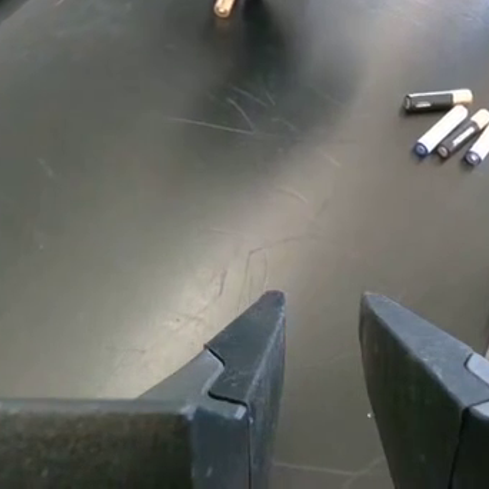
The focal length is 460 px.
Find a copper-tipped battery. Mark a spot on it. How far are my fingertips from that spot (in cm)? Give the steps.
Where the fingertips would meet: pixel (323, 316), depth: about 11.0 cm
Copper-tipped battery: pixel (421, 102), depth: about 29.6 cm
Forward = object depth - fingertip depth = 29.6 - 11.0 = 18.6 cm
Right of the fingertips: about 8.0 cm
Down from the fingertips: about -10.4 cm
Distance = sqrt(forward^2 + right^2 + down^2) = sqrt(18.6^2 + 8.0^2 + (-10.4)^2) = 22.8 cm
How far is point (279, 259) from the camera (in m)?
0.260
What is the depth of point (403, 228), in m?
0.272
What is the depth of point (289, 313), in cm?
25.0
